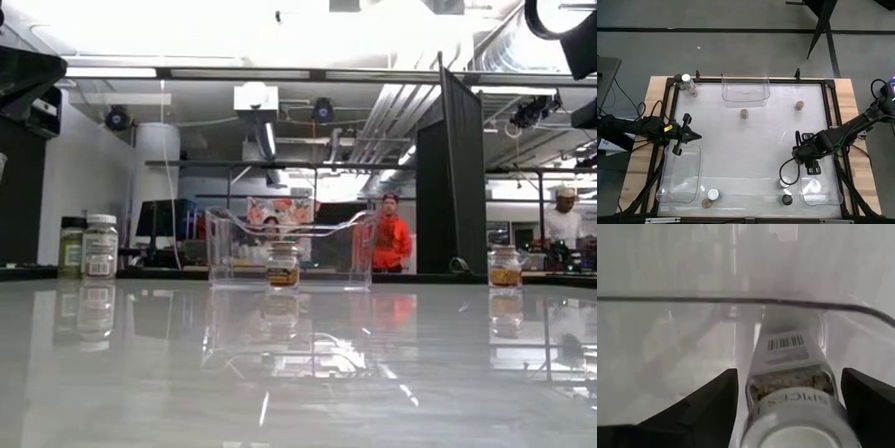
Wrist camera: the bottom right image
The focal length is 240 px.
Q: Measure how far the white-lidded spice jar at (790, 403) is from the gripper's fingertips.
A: 2.4 centimetres
